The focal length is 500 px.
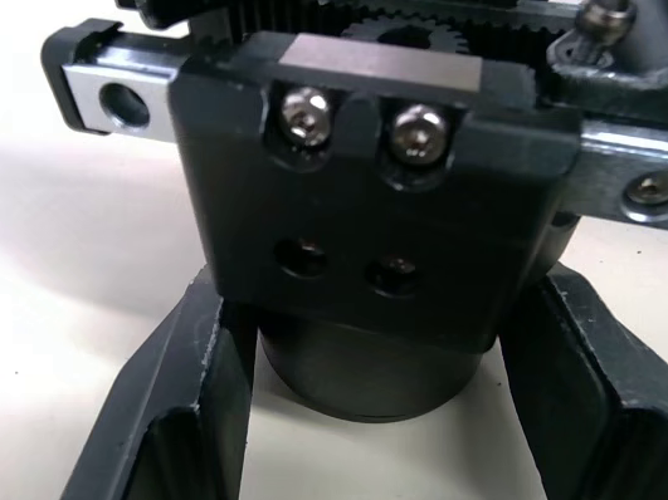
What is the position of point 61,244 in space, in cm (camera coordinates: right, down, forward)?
(-6.3, -0.1, 11.3)

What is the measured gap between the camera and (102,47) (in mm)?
62

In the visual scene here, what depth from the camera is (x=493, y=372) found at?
9.4 cm

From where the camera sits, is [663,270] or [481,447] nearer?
[481,447]

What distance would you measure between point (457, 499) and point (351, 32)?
0.072 metres

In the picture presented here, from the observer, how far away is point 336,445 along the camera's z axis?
0.086 m

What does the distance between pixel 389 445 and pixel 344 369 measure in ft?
0.074

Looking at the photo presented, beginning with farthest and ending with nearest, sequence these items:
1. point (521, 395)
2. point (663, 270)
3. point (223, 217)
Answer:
1. point (663, 270)
2. point (521, 395)
3. point (223, 217)

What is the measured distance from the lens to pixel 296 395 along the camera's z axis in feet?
0.295

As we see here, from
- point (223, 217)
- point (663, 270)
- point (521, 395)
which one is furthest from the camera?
point (663, 270)

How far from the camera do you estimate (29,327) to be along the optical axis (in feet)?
0.328

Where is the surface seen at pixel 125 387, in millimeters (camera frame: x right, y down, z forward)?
(-26, 17, 61)

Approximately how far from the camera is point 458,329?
0.183 ft

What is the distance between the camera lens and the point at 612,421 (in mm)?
57

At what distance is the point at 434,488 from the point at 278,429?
0.028m

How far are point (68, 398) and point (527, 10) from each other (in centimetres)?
9.8

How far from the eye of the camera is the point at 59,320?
0.330ft

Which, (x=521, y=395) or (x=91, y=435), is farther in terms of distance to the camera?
(x=521, y=395)

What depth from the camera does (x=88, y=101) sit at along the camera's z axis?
6.2 cm

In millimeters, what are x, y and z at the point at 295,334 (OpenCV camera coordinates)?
(-6, 12, 71)

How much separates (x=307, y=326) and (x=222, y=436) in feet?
0.058

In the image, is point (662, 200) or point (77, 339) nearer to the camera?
point (662, 200)
